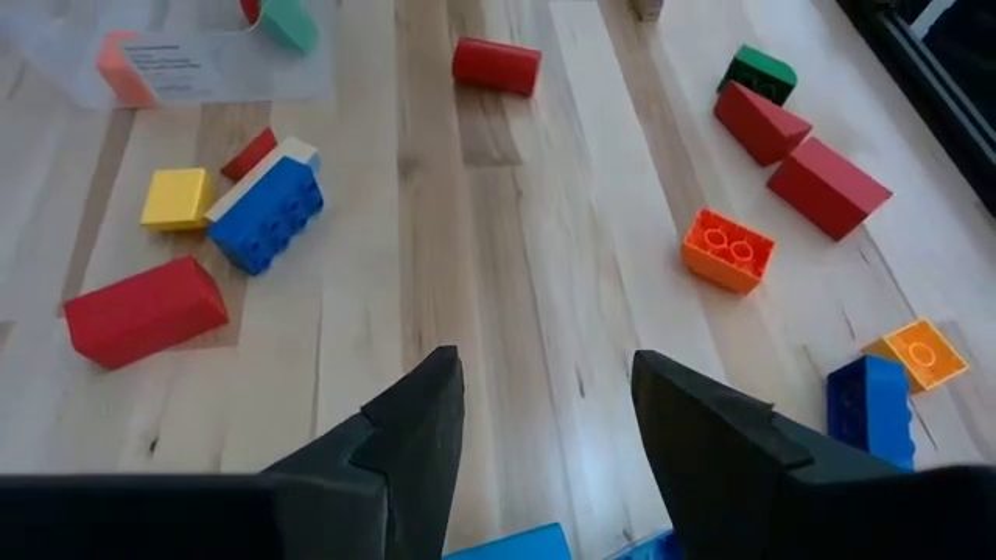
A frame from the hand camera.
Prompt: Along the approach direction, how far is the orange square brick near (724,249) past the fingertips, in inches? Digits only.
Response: 8

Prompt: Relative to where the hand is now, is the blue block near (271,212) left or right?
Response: left

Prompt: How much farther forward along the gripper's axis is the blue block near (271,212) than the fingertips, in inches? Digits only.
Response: 7

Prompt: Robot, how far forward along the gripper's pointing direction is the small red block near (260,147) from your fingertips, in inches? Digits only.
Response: 9

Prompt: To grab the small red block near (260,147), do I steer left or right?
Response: left

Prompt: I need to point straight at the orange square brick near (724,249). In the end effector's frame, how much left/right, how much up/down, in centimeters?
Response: right: 12 / down: 3

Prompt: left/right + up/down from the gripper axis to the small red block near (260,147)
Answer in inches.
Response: left: 6 / up: 1

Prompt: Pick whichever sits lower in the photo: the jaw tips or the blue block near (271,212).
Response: the jaw tips

